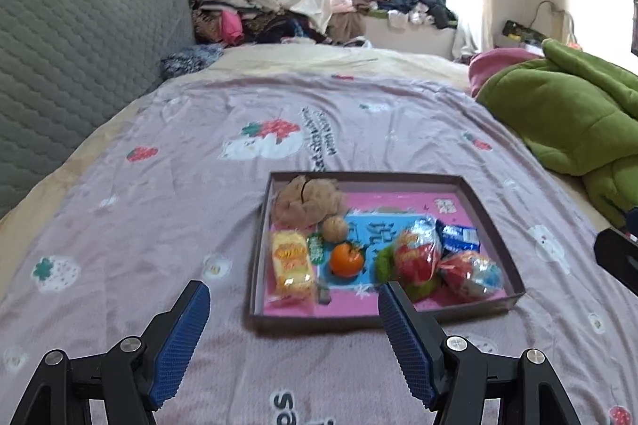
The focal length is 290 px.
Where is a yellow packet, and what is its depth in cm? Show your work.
Position in the image: (292, 265)
Edges: (273, 268), (311, 264)
Size in the image = sqrt((311 - 273)^2 + (268 - 264)^2) = 38 px
True size: about 3.9 cm
Depth = focal length * true size / size in the image = 290 * 3.9 / 38 = 29.8 cm
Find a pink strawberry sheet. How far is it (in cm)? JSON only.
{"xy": [318, 416], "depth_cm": 19.5}
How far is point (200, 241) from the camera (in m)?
0.344
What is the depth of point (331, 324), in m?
0.250
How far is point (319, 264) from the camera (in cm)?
32.5
